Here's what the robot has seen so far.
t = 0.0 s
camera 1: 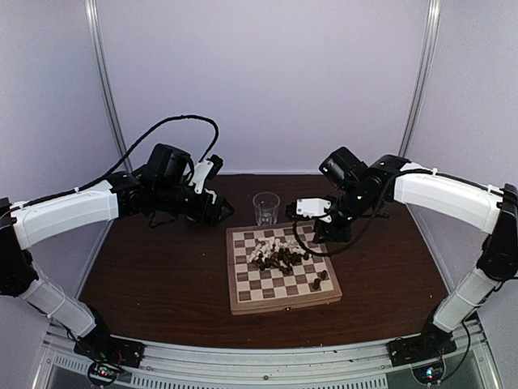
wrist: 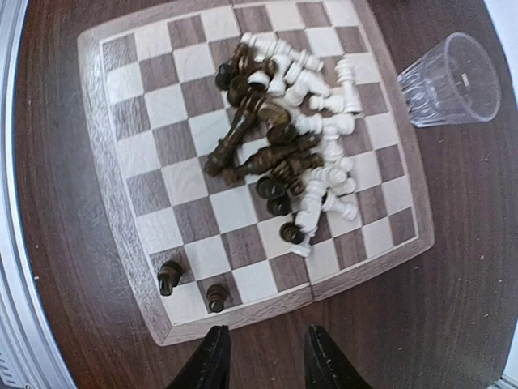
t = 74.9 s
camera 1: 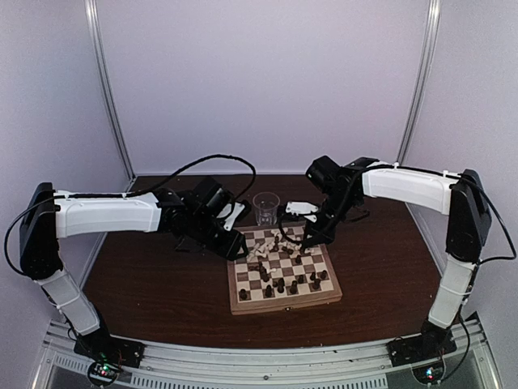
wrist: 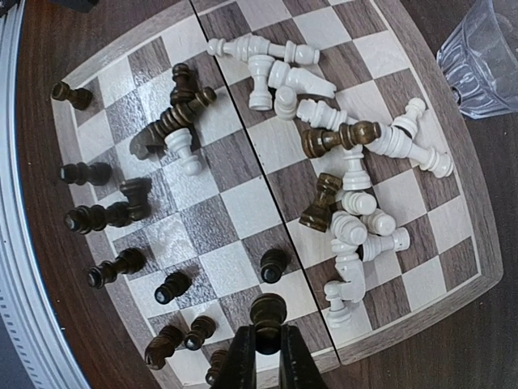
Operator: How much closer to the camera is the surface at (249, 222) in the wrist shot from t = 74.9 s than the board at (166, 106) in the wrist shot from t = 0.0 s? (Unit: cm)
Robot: 3.3 cm
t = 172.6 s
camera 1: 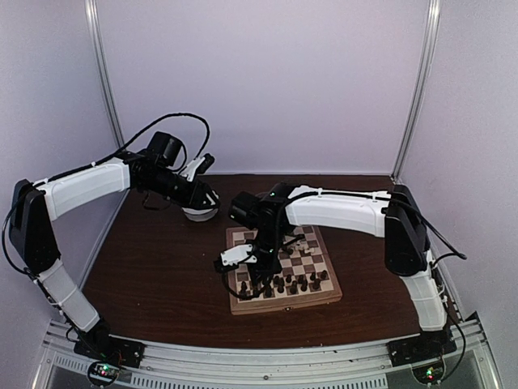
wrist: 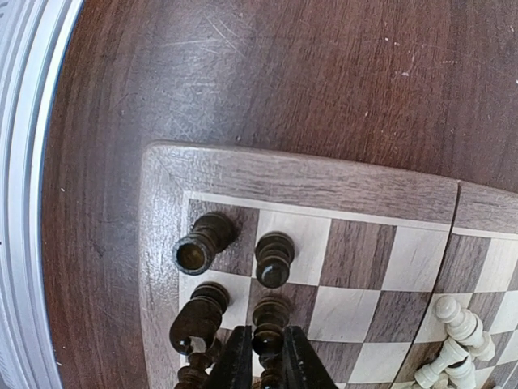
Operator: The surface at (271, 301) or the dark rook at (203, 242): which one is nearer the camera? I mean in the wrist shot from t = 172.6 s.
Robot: The dark rook at (203, 242)
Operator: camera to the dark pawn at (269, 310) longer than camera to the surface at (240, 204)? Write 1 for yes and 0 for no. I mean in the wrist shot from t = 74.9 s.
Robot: 0
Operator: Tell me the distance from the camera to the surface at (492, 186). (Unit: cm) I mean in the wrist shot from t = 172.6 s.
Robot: Approximately 12.5 cm
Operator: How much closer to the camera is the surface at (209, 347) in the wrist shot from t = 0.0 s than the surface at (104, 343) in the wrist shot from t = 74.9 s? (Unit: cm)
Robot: 13.1 cm
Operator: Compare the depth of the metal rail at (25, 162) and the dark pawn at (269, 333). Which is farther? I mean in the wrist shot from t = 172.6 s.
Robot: The metal rail
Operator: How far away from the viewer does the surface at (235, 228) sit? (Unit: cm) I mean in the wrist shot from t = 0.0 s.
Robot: Approximately 20.9 cm
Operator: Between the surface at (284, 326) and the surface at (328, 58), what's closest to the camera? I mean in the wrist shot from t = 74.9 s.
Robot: The surface at (284, 326)
